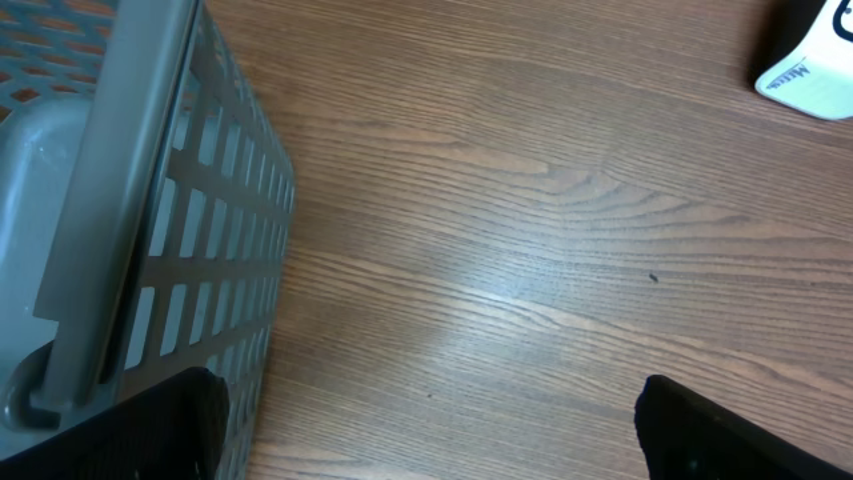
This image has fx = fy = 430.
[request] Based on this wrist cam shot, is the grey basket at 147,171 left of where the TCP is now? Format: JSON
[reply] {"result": true}
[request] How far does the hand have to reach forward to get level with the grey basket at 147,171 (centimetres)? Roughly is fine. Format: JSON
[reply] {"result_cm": 3}
